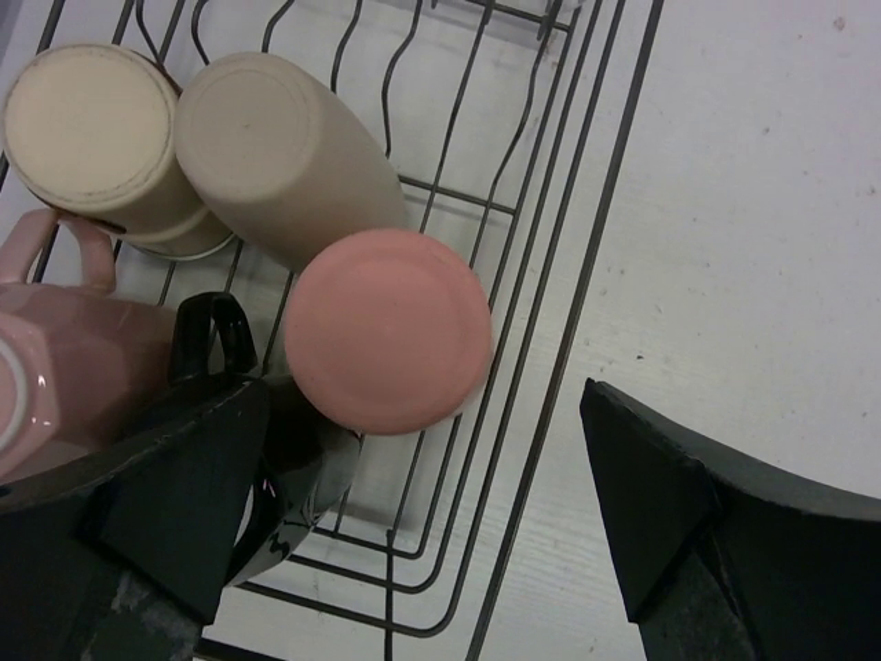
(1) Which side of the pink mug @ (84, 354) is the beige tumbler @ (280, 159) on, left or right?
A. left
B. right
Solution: B.
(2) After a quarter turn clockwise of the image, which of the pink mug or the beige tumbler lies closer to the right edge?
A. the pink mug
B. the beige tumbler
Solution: B.
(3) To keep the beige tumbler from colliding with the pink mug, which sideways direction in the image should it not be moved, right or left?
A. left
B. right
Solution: A.
